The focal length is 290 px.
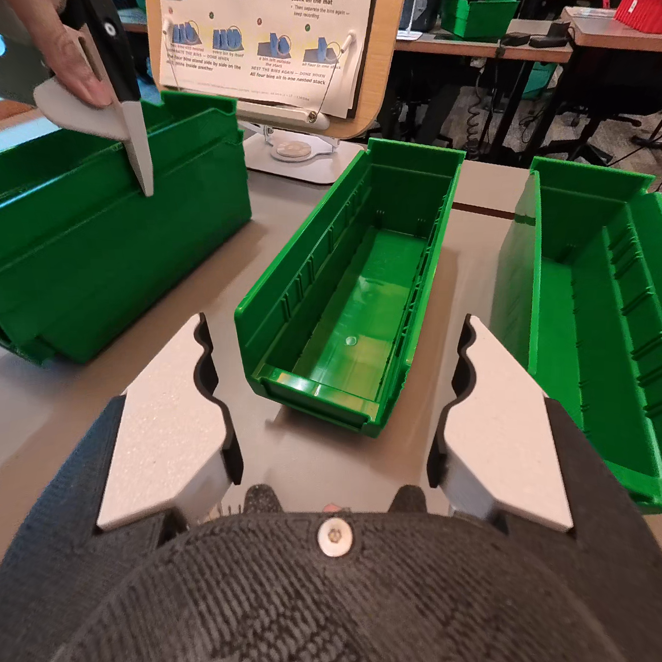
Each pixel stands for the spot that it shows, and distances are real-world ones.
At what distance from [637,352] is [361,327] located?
0.684ft

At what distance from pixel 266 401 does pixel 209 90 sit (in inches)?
16.69

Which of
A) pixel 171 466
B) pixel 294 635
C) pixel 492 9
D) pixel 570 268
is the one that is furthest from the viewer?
pixel 492 9

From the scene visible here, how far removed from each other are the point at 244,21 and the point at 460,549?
53.7cm

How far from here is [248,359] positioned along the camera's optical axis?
0.193 metres

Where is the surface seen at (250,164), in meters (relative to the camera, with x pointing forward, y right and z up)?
(0.508, -0.138, 0.286)

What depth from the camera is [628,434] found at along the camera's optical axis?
0.189 meters

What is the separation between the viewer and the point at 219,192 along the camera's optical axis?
33.2cm

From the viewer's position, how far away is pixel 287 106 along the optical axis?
0.371 metres

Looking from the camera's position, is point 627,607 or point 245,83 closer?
point 627,607

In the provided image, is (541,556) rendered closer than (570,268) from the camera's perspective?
Yes

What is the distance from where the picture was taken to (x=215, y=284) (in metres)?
0.332

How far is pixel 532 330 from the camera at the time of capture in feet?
0.526

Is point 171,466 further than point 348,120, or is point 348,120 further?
point 348,120

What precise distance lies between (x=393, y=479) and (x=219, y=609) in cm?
18.9

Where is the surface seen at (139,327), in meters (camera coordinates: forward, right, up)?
(0.295, -0.190, 0.004)

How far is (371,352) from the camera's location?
10.76 inches

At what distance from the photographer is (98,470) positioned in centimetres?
6.4

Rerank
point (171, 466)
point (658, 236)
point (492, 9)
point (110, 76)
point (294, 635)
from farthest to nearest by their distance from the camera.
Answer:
point (492, 9)
point (658, 236)
point (110, 76)
point (171, 466)
point (294, 635)

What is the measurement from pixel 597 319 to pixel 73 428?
0.452m

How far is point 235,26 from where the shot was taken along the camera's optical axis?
14.50 inches

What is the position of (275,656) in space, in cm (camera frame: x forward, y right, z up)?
(3.8, -0.7, -4.2)

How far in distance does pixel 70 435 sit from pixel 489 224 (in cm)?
51.0
